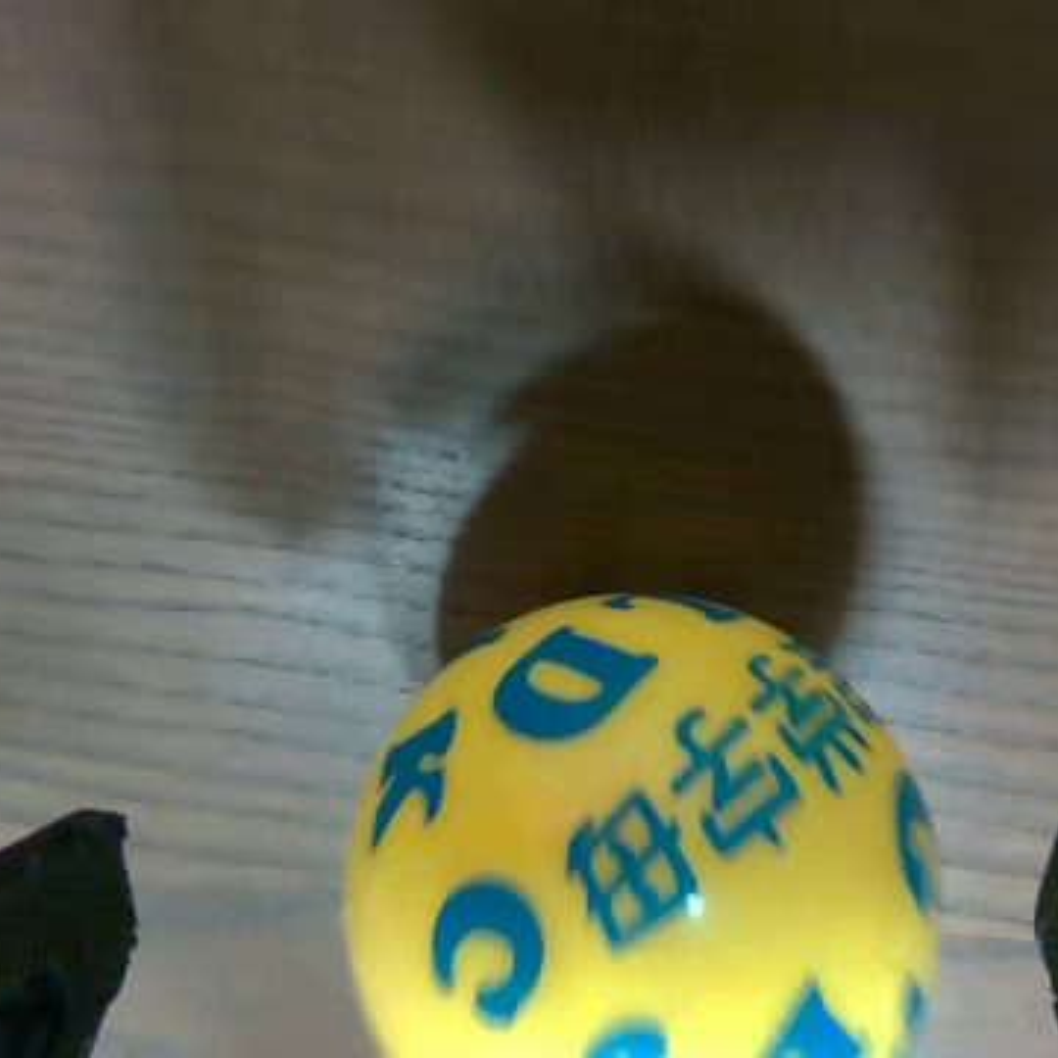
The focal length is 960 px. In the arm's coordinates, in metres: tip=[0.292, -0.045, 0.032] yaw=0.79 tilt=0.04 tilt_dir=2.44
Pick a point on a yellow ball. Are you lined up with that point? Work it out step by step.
Yellow ball: pixel (645, 841)
Going straight down, the gripper lands at: (561, 868)
Gap right in the picture ≈ 0.007 m
Gap up in the picture ≈ 0.013 m
Picture right, in the arm's axes = (cos(yaw), sin(yaw)) = (cos(0.79), sin(0.79)) = (0.704, 0.710)
Picture up, in the arm's axes = (-sin(yaw), cos(yaw)) = (-0.710, 0.704)
Move = gap right × picture right + gap up × picture up = 0.007 × (0.704, 0.710) + 0.013 × (-0.710, 0.704) = (-0.004, 0.014) m
Goal = tip + move = (0.292, -0.045) + (-0.004, 0.014) = (0.288, -0.031) m
Length of the move = √((-0.004)² + 0.014²) = 0.015 m
Lined up (within 0.02 m)? 0.015 < 0.02, so yes
